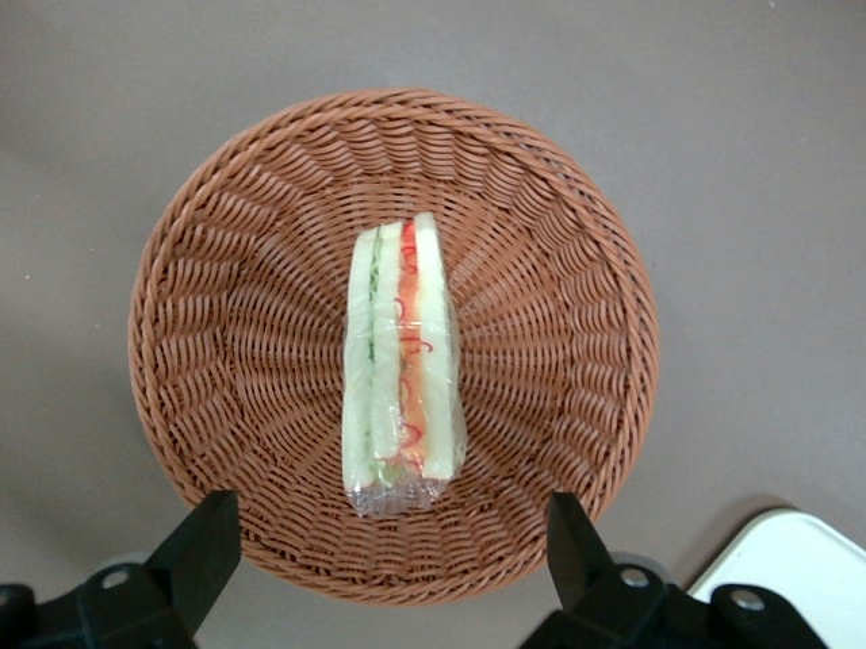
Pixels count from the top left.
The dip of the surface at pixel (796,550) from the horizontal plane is 3 deg.
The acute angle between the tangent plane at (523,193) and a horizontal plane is 64 deg.
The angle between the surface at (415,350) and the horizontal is 39 deg.
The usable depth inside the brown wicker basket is 4.5 centimetres.
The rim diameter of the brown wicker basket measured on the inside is 27.2 centimetres.
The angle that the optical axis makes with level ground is 80 deg.
